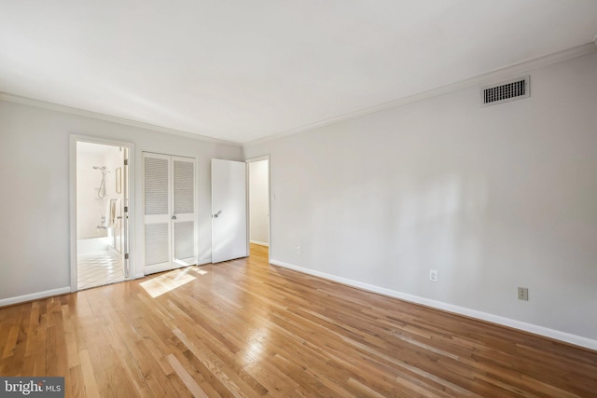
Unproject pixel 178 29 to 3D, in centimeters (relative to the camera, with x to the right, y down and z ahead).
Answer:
(-89, -126, 177)

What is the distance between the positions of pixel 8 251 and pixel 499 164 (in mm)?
5618

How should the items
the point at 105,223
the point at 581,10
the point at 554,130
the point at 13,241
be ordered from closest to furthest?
the point at 581,10 → the point at 554,130 → the point at 13,241 → the point at 105,223

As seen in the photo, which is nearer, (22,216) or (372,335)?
(372,335)

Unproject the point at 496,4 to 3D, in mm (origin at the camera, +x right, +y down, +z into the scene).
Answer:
(1301, -1279, 1565)

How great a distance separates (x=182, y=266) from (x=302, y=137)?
3234 millimetres

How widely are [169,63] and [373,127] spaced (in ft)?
8.22

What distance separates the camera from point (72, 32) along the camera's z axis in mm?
1791

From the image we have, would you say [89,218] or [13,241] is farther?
[89,218]

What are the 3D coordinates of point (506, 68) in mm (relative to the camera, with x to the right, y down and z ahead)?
(2032, -1279, 2336)

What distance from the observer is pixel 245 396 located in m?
1.53

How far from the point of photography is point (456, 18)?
168cm

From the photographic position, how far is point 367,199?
3.34 meters

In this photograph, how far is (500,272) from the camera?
240 cm

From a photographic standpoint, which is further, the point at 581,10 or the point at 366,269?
the point at 366,269

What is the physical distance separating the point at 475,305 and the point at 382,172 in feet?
5.87

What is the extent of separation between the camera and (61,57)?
2.11 metres

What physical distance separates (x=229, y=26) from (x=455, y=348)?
3.16m

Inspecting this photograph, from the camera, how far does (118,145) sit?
3713mm

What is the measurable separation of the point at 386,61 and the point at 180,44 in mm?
1798

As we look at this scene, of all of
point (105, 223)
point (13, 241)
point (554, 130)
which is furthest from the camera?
point (105, 223)

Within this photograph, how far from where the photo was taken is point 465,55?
2125mm

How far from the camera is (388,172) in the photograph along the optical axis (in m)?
3.15
